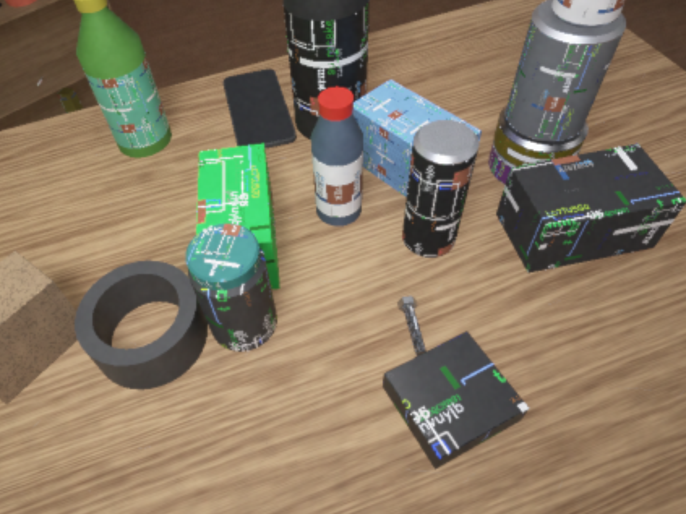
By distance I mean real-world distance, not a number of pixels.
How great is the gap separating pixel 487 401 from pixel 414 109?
300 millimetres

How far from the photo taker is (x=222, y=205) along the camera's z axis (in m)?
0.49

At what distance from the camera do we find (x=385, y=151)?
57.7cm

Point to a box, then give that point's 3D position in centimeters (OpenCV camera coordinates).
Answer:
(5,326), at (-27.1, 5.6, 41.7)

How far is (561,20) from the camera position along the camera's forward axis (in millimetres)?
469

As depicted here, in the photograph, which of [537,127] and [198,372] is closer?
[198,372]

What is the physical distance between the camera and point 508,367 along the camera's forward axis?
479mm

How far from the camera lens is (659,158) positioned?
62.7cm

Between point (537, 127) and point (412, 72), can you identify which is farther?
point (412, 72)

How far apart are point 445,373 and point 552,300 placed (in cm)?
14.2

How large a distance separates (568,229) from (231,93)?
444mm

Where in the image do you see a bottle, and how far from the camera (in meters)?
(338, 159), 0.499 meters

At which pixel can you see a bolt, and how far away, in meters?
(412, 323), 0.491 meters

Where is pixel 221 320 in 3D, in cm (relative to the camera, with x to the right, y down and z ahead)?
(-10.0, 5.2, 43.9)

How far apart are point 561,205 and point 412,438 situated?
24.1cm

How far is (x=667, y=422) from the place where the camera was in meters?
0.45

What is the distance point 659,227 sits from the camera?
0.52m

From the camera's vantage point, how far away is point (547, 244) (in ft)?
1.65

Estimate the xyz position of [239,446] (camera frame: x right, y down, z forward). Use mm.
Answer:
(-85, 154, 437)
